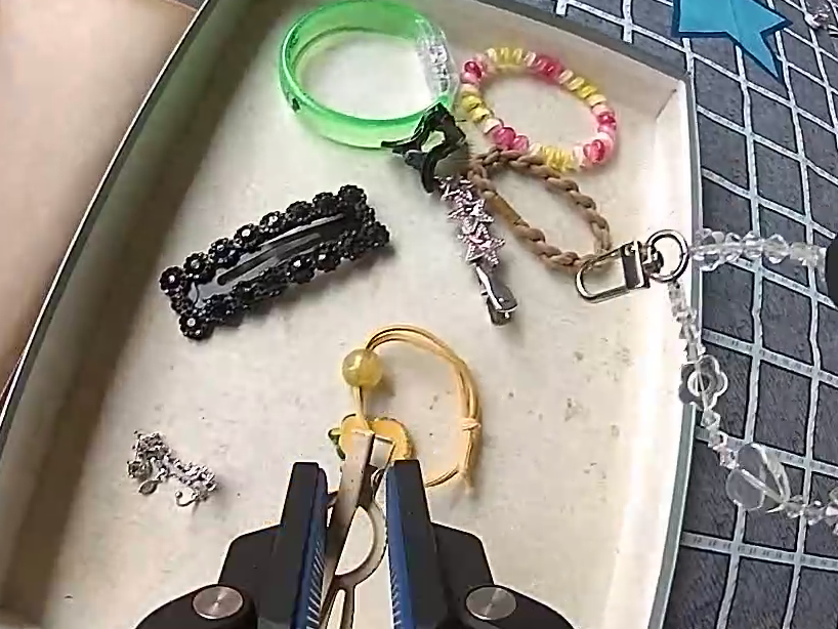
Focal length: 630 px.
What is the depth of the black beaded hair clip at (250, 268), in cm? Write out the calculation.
Physical size: about 7.8 cm
Edges: (174, 309), (369, 206)
Size in the image = sqrt((369 - 174)^2 + (309 - 206)^2) = 221 px
Distance from the camera = focal length * physical size / size in the image = 630 * 7.8 / 221 = 22.2 cm
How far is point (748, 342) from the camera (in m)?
0.24
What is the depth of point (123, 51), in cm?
40.7
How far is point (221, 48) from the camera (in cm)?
24.8
